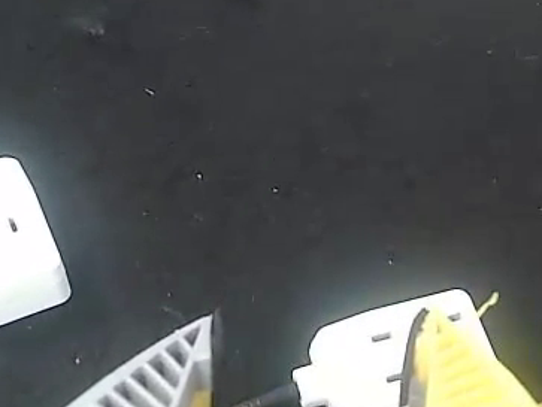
> how far the white outlet socket at pixel (366, 358) from point (314, 202)
The white outlet socket at pixel (366, 358) and point (314, 202) sit about 70 mm from each other.
> Could you check which is nearer to the camera, point (515, 87) or the white outlet socket at pixel (366, 358)?
In the depth comparison of point (515, 87) and the white outlet socket at pixel (366, 358), the closer one is the white outlet socket at pixel (366, 358).
> Depth ordering question: point (314, 202) in front of point (327, 349) relative to the camera? (yes/no)
No.
